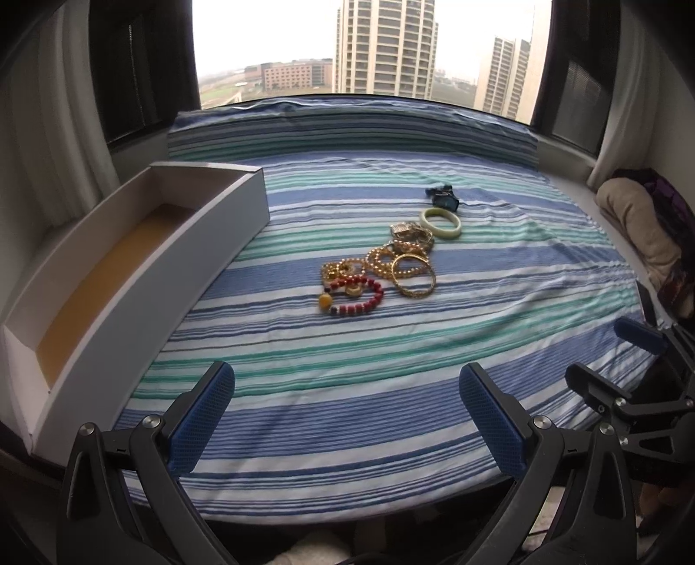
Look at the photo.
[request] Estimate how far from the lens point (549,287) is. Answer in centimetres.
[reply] I'd say 35.4 centimetres.
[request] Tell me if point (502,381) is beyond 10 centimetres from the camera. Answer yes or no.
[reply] Yes.
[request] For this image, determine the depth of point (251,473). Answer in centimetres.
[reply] Close to 19.5 centimetres.
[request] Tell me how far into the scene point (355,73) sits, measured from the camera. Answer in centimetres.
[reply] 65.4 centimetres.
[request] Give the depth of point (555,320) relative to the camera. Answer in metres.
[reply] Looks like 0.314 metres.
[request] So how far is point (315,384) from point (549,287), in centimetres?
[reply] roughly 39.7 centimetres
